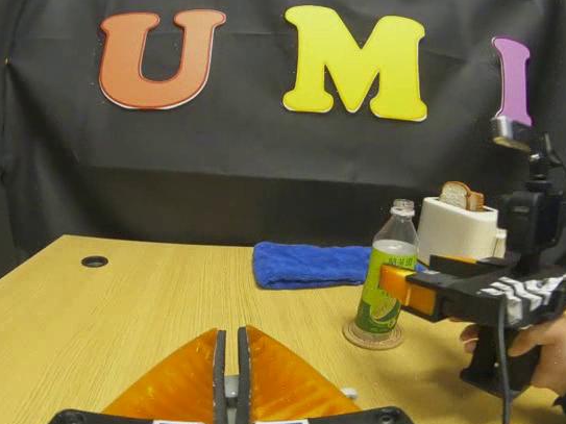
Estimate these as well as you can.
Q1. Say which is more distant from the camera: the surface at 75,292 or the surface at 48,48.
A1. The surface at 48,48.

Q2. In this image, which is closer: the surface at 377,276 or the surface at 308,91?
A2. The surface at 377,276.

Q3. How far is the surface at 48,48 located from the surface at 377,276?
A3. 903 millimetres.

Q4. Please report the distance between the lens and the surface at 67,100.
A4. 628 millimetres.

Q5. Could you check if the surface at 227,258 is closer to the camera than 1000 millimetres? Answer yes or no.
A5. Yes.

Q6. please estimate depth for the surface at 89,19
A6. 606 millimetres.

